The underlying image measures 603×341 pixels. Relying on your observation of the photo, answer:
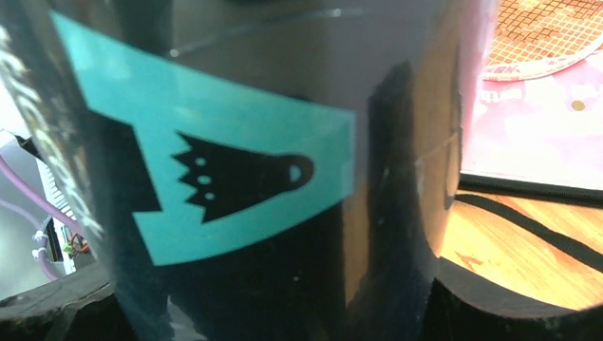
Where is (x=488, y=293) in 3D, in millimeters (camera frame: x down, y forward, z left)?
(26, 84, -39)

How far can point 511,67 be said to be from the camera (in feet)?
1.413

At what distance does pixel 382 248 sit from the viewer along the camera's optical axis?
6.5cm

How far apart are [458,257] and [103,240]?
0.342m

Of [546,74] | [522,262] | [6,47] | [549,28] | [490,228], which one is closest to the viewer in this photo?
[6,47]

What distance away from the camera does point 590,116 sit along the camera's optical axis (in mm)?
377

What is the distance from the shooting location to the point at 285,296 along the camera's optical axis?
63 mm

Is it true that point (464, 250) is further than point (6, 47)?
Yes

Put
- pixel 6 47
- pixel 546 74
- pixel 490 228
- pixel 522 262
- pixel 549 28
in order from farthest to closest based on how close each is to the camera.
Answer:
pixel 549 28 > pixel 546 74 > pixel 490 228 > pixel 522 262 > pixel 6 47

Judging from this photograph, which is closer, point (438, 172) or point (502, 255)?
point (438, 172)

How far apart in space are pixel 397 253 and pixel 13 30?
6.1 centimetres

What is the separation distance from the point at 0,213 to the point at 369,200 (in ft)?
2.135

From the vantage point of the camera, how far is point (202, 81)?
0.047m

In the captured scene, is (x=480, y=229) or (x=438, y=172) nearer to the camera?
(x=438, y=172)

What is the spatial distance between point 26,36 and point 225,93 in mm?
24

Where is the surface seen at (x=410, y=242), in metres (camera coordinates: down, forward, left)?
(0.012, 0.068, -0.018)

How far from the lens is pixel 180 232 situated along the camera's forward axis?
57 millimetres

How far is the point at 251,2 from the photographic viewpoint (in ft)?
0.144

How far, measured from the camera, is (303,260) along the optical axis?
6.1 cm

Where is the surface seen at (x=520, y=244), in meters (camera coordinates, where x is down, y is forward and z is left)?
(0.064, 0.345, -0.188)

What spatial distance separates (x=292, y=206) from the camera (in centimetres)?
5.7

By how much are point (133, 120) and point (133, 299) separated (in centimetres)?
3.4
